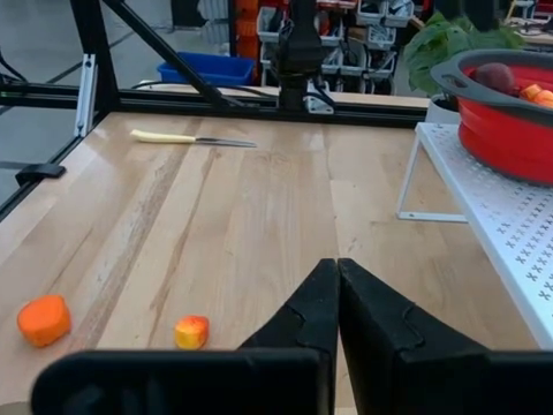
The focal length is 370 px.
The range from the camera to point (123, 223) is 47.8 centimeters.
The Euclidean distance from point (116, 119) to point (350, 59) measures 186.6 centimeters.
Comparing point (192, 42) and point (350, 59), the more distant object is point (192, 42).
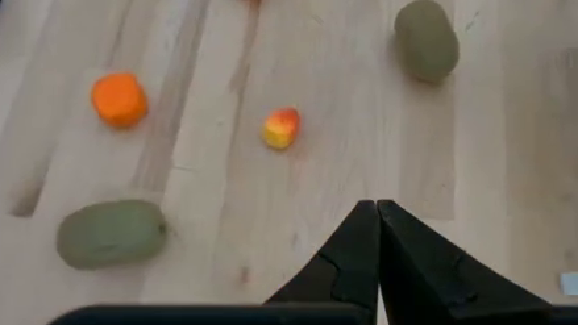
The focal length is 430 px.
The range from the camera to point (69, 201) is 34.7 centimeters.
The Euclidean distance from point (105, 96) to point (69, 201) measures 8.6 centimeters.
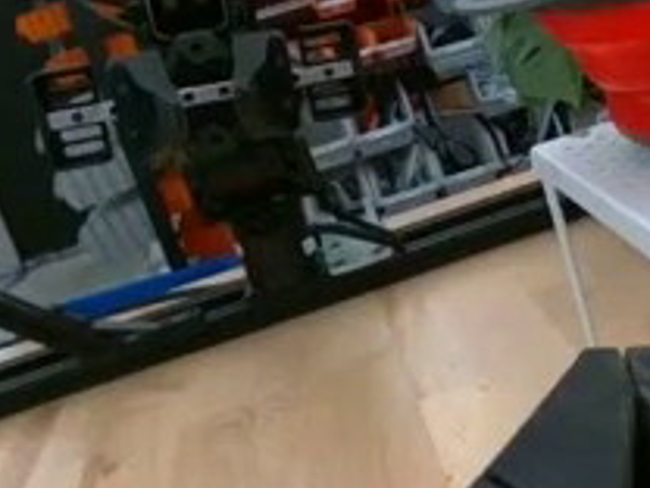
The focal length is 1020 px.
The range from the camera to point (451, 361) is 60.2 centimeters.
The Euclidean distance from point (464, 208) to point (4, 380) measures 37.0 centimeters.
